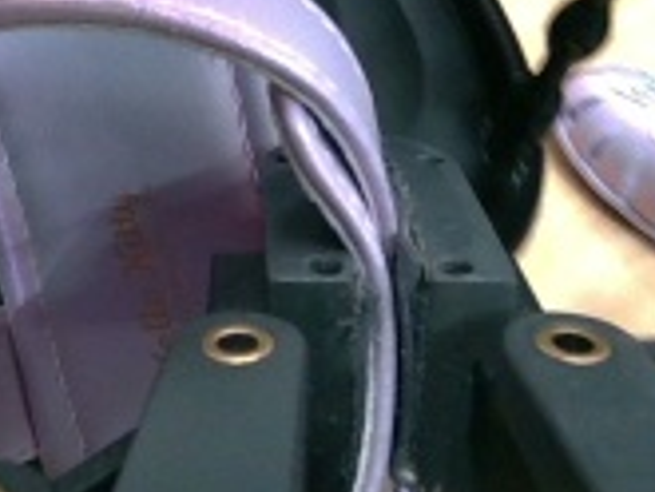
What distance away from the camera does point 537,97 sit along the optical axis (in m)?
0.252

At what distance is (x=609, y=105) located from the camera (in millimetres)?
405

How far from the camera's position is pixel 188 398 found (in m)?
0.068

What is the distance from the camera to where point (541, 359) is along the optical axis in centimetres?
7.3

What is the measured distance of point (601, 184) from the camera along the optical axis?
396 millimetres

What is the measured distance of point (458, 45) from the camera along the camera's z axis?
0.271 m

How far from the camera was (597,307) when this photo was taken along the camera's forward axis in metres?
0.363

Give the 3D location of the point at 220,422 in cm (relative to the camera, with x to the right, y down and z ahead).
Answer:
(-0.8, 1.3, 6.5)

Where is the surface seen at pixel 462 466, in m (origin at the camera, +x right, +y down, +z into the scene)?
(0.013, 0.021, 0.087)

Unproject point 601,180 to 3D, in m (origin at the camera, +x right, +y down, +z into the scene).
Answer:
(0.122, -0.030, 0.397)

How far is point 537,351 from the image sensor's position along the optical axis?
0.074m

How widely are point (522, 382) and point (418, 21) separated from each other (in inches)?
8.45

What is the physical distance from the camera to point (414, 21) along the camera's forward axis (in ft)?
0.883
